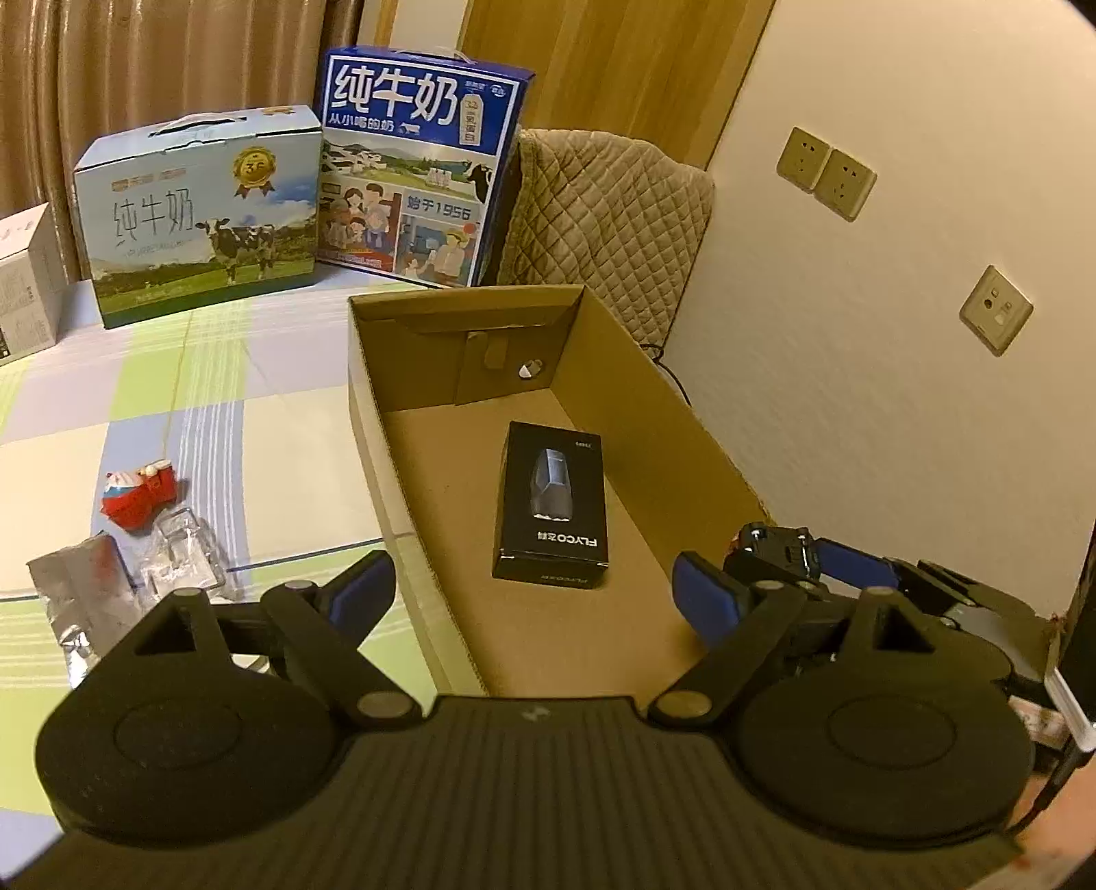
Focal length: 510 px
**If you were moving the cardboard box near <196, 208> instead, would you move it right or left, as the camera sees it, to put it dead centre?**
right

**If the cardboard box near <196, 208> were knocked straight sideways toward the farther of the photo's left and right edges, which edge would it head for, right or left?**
right

